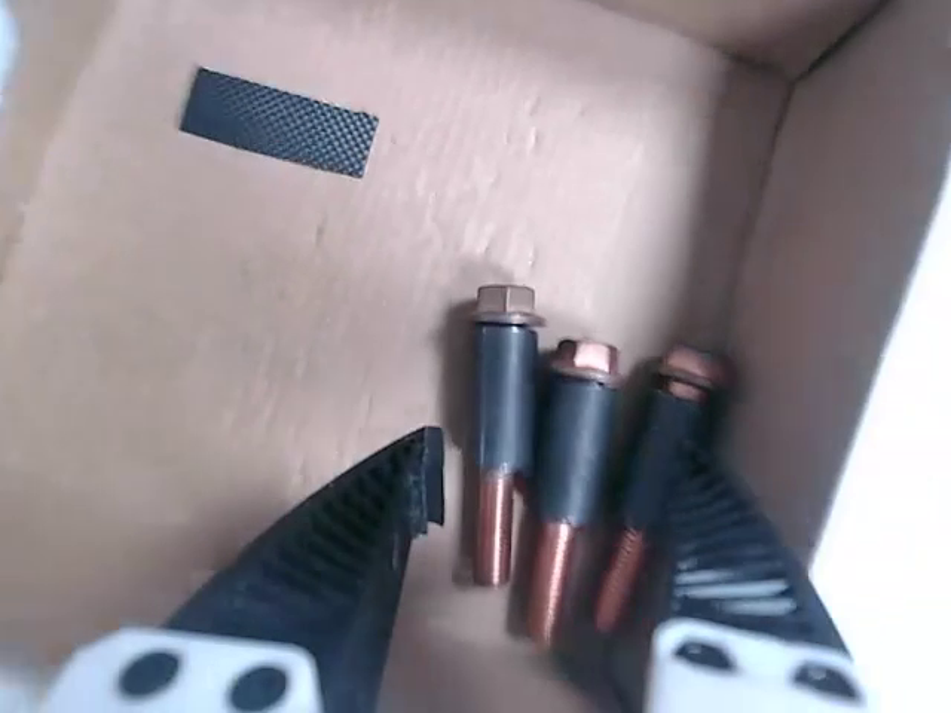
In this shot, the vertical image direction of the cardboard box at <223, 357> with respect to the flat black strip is down.
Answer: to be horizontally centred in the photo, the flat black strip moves right.
